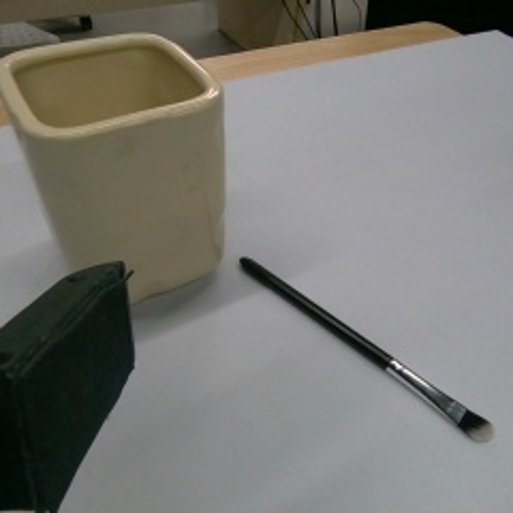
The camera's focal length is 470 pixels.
Operator: Hey, how wide's the cup at column 114, row 101, in cm? No need to be exact. Tell me briefly.
Robot: I'd put it at 8 cm.
Operator: Let me know the length of the cup at column 114, row 101. Give it in cm. No need to be exact. Tell me briefly.
Robot: It comes to about 13 cm.
Operator: what depth is the brush at column 464, row 417 at
Give it in cm. No need to be exact. Tell me briefly.
Robot: 21 cm.
